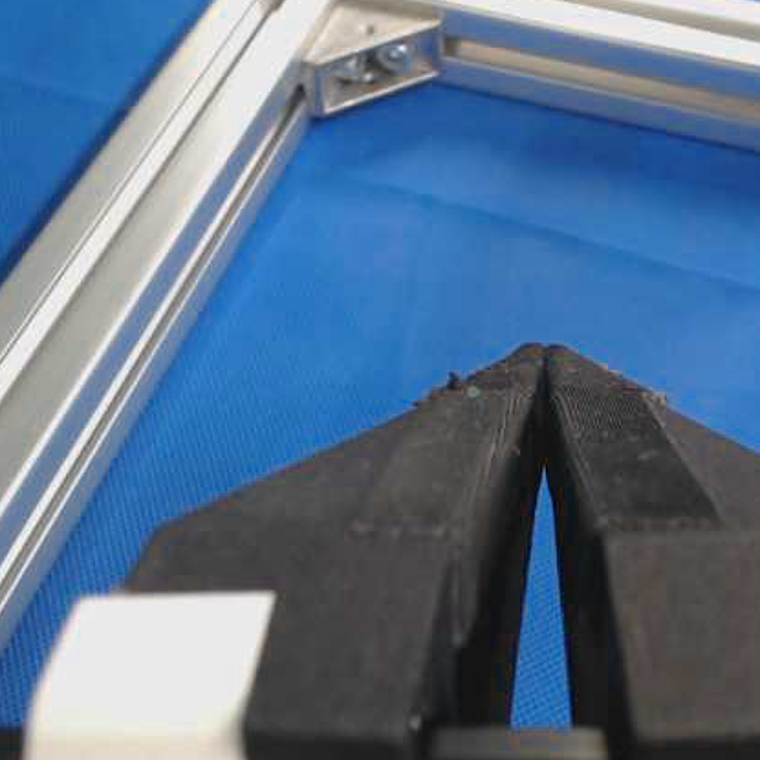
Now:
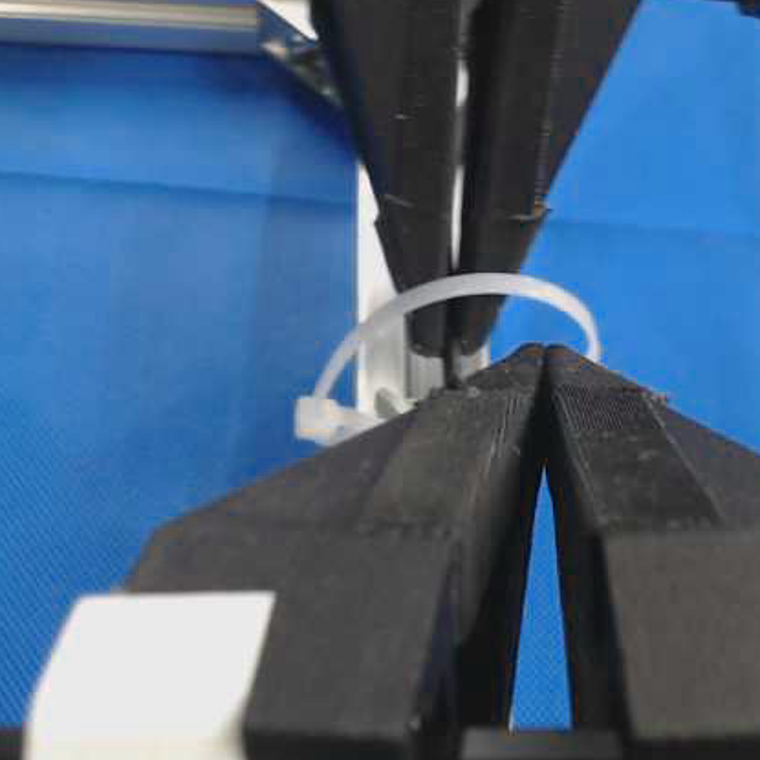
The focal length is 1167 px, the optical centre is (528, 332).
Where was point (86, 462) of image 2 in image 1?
out of view
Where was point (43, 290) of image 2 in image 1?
out of view
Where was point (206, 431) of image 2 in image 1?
out of view
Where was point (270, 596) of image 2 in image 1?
on the gripper
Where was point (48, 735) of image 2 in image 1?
on the gripper
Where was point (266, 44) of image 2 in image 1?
out of view
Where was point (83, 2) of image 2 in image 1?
out of view
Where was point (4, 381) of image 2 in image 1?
out of view
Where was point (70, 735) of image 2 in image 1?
on the gripper
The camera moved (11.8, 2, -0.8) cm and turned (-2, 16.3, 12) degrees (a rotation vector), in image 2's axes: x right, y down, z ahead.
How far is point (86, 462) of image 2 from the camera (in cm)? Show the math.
In image 1: out of view, so can't triangulate
Depth by eye ~ 25.2 cm
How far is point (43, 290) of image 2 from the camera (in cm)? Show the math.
In image 1: out of view, so can't triangulate
Depth by eye ~ 27.8 cm
